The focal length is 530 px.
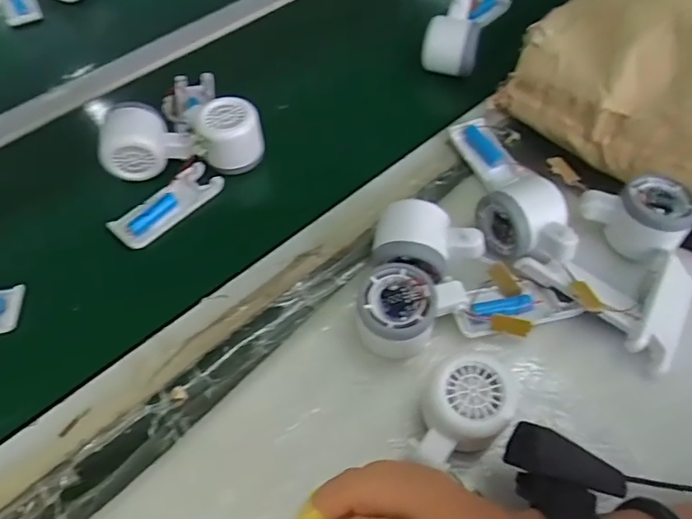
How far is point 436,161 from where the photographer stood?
52.5 cm

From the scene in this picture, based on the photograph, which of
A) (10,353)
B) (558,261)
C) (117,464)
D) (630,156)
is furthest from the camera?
(10,353)

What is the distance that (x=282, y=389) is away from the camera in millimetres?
403

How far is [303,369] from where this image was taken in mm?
408

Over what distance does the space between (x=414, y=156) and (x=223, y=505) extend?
0.349 m

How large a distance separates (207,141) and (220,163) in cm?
2.5

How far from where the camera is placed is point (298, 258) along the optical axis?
0.465 m

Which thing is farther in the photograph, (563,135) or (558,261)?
(563,135)

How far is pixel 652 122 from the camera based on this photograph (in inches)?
17.92

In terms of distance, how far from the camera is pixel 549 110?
0.515 m

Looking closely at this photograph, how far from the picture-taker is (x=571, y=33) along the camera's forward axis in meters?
0.507

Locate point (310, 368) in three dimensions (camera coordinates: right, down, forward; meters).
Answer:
(-0.027, 0.083, 0.408)

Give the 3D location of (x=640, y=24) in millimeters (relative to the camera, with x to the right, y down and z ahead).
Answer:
(269, -215, 487)

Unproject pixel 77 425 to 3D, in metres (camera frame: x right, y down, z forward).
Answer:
(-0.197, 0.122, 0.392)

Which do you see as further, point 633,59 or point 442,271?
point 633,59

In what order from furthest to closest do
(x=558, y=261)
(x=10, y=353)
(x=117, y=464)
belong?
(x=10, y=353), (x=558, y=261), (x=117, y=464)

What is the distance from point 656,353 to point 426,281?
0.180 m

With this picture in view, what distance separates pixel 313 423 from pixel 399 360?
7.9cm

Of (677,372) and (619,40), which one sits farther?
(677,372)

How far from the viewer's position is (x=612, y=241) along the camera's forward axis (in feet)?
1.513

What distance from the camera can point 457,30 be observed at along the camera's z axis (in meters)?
0.570

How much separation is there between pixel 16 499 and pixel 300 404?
0.202m

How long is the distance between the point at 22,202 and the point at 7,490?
307 millimetres
